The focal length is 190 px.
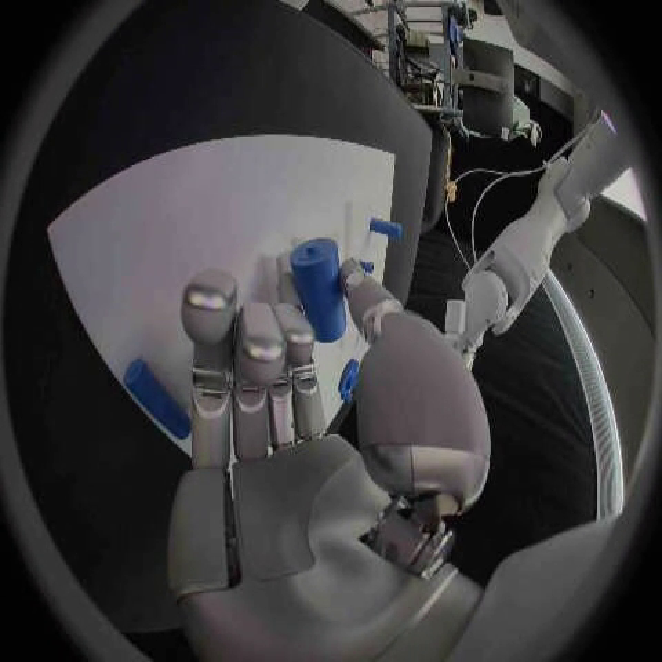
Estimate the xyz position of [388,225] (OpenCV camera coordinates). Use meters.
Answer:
(0.079, -0.109, 0.223)

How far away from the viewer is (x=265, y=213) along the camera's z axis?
4.45 inches

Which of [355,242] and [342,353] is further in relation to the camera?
[342,353]

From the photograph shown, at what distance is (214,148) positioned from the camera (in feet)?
0.232

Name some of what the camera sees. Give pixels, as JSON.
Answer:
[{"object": "blue cylinder", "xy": [319, 286]}, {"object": "loose blue bar", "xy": [156, 397]}]

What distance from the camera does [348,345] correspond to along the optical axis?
311mm

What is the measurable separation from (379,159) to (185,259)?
26.0 cm

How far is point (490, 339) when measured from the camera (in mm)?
1052

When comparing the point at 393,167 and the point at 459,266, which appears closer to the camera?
the point at 393,167

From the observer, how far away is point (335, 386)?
13.02 inches

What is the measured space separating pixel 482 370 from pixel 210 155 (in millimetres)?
1370

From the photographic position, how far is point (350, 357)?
34.9cm

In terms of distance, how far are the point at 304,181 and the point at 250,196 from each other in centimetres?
5.0

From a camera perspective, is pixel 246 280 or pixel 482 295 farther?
pixel 482 295

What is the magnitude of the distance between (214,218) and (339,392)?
0.315 m

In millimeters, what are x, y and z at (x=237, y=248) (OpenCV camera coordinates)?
(-57, -41, 106)

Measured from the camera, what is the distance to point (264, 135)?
3.57 inches

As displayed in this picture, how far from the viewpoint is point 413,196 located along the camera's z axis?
1.361ft
